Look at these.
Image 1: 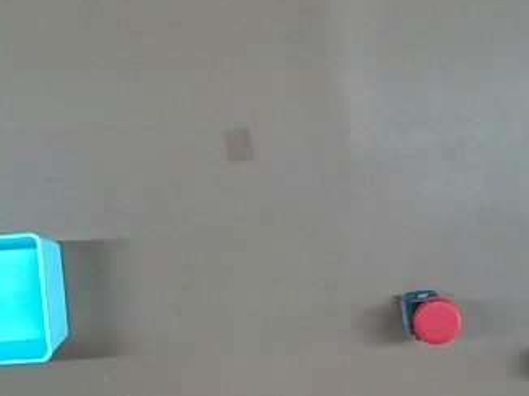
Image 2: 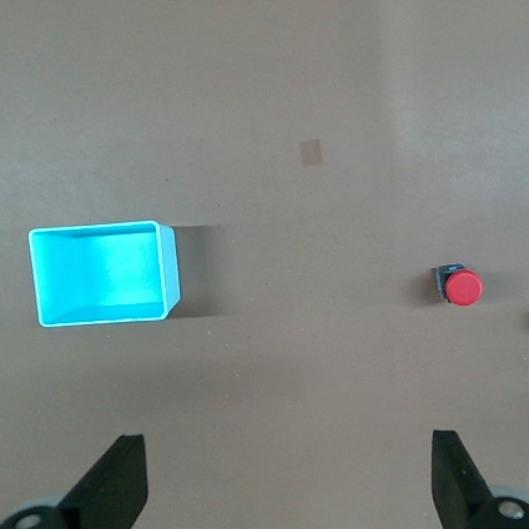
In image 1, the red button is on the right.
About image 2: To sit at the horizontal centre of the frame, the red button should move left.
